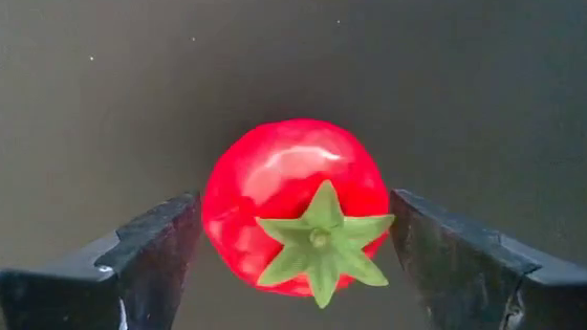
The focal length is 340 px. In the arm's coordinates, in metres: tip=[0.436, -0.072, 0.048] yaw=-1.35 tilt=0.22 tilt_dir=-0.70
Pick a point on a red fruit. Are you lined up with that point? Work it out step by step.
Red fruit: at (295, 204)
Where the gripper would land: (298, 204)
Gap right in the image ≈ -0.003 m
Gap up in the image ≈ 0.003 m
Image right, in the arm's axes = (cos(yaw), sin(yaw)) = (cos(-1.35), sin(-1.35)) = (0.219, -0.976)
Image up, in the arm's axes = (-sin(yaw), cos(yaw)) = (0.976, 0.219)
Move = gap right × image right + gap up × image up = -0.003 × (0.219, -0.976) + 0.003 × (0.976, 0.219) = (0.002, 0.004) m
Goal = tip + move = (0.436, -0.072) + (0.002, 0.004) = (0.438, -0.068) m
Distance to move = √(0.002² + 0.004²) = 0.004 m
Lined up (within 0.02 m)? 0.004 < 0.02, so yes
